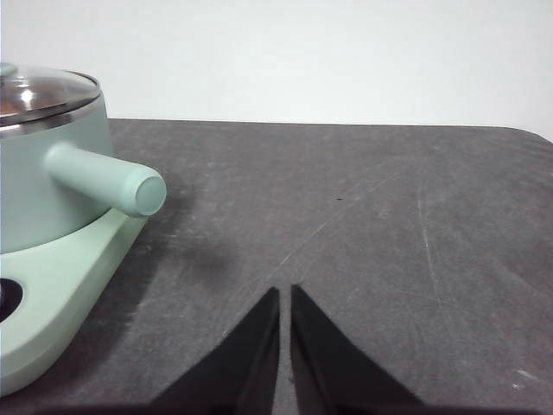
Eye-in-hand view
Work out which of the spot at pixel (440,231) and the spot at pixel (479,361) is closer to the camera.
Answer: the spot at pixel (479,361)
Work out how far the spot at pixel (479,361) is from the spot at pixel (89,199).
Answer: ~30.2 cm
Please identify which of the spot at pixel (156,44) and the spot at pixel (457,355) is nearest the camera.
Answer: the spot at pixel (457,355)
Between the spot at pixel (308,46) and the spot at pixel (103,315), which is nearer the lens?
Answer: the spot at pixel (103,315)
What's the distance from my viewpoint to the spot at pixel (89,199)?
Answer: ~29.5 cm
How far does the spot at pixel (308,46) sit from the spot at pixel (457,355)?
Answer: ~53.6 cm
What's the 3D distance the spot at pixel (440,231) to the spot at pixel (156,44)?
Answer: ~53.7 cm
